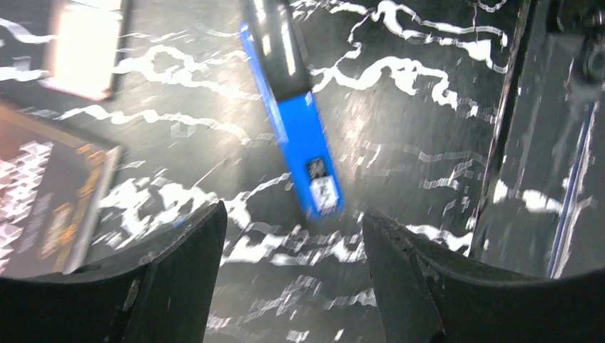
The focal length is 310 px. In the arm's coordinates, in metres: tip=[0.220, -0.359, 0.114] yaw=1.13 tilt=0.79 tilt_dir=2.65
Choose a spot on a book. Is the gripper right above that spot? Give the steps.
Book: at (57, 164)
Spot straight below the gripper: (288, 186)
Offset right in the image ≈ -0.168 m
Offset up in the image ≈ 0.018 m
Image right, in the arm's axes = (cos(yaw), sin(yaw)) = (cos(1.13), sin(1.13)) = (0.427, 0.904)
Image up, in the arm's axes = (-sin(yaw), cos(yaw)) = (-0.904, 0.427)
Move = offset right × image right + offset up × image up = -0.168 × (0.427, 0.904) + 0.018 × (-0.904, 0.427) = (-0.088, -0.144) m
Goal = tip + move = (0.220, -0.359) + (-0.088, -0.144) = (0.132, -0.503) m
Distance to move = √((-0.088)² + (-0.144)²) = 0.169 m
Lined up (within 0.02 m)? 0.169 ≥ 0.02, so no
